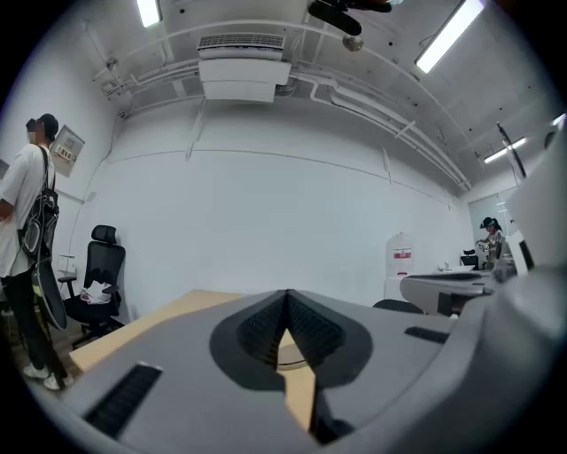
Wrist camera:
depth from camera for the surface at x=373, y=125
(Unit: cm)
169.8 cm.
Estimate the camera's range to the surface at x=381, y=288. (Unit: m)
1.205 m.
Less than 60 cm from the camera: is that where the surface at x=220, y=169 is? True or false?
False.
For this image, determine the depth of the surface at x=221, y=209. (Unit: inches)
41.9 in.
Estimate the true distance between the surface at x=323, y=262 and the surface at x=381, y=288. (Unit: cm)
79.8 cm.
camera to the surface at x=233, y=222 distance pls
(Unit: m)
1.068 m.
